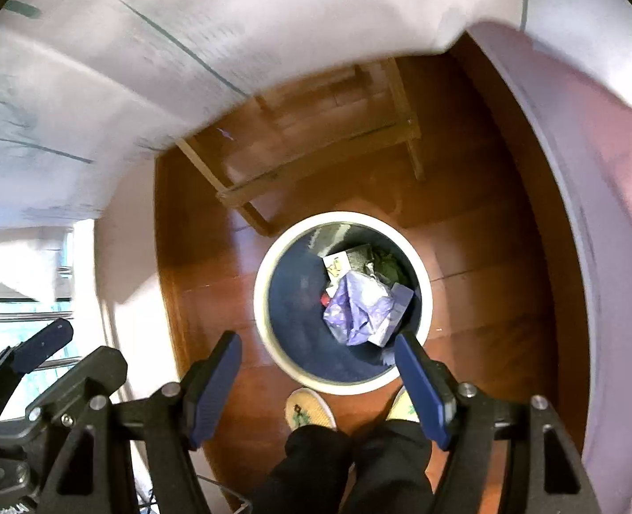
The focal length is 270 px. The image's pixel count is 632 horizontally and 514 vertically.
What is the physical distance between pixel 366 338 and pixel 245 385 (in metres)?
0.41

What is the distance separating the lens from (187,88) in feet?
0.38

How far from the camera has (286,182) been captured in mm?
492

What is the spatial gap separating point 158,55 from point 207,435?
0.16m

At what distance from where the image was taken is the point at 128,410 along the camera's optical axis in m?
0.06

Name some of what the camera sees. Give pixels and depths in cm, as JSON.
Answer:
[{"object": "crumpled purple wrapper", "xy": [359, 308], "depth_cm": 42.7}, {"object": "white carton", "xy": [337, 264], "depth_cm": 49.0}]

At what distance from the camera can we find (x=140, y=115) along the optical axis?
0.391ft

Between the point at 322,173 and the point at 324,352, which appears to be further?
the point at 322,173

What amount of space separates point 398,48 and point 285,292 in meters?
0.37

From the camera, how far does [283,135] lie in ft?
2.24

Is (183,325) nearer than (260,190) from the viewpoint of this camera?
No

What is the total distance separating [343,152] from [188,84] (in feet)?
1.17

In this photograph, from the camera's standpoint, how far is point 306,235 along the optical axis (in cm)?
37.7

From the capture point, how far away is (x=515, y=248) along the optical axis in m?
0.46

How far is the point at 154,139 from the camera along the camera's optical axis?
0.482ft

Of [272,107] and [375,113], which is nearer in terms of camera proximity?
[375,113]

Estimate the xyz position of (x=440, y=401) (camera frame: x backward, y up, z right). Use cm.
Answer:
(-6.8, -4.4, 3.8)

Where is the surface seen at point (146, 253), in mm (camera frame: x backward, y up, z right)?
(-680, 12, -492)
